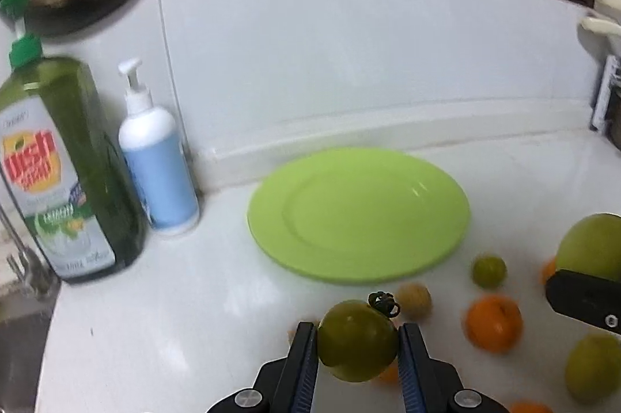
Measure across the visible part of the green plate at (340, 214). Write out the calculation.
Actual span ≈ 21.6 cm
Edge pixels: (247, 215), (469, 215)
Span in the image = 469 − 247 = 222 px
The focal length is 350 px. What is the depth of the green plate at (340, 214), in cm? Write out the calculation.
Distance from the camera = focal length × actual span ÷ span in the image = 350 × 21.6 ÷ 222 = 34.1 cm
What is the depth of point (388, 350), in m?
0.111
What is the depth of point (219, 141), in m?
0.387
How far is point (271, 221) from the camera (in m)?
0.333
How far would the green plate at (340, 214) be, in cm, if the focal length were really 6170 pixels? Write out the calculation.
Distance from the camera = focal length × actual span ÷ span in the image = 6170 × 21.6 ÷ 222 = 600.3 cm
